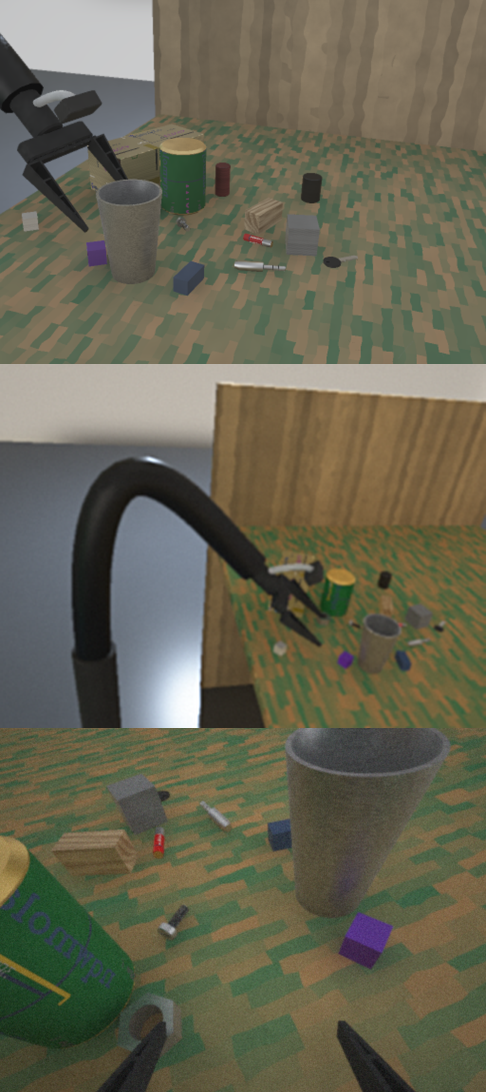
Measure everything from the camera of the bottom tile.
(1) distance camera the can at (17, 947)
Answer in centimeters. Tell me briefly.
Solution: The camera is 10.4 centimetres from the can at (17, 947).
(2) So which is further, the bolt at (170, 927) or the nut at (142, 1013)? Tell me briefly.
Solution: The bolt is further.
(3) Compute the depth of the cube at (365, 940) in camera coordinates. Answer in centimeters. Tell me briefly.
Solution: The camera is 16.2 centimetres from the cube at (365, 940).
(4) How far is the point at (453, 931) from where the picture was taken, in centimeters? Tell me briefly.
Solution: It's roughly 18.4 centimetres from the lens.
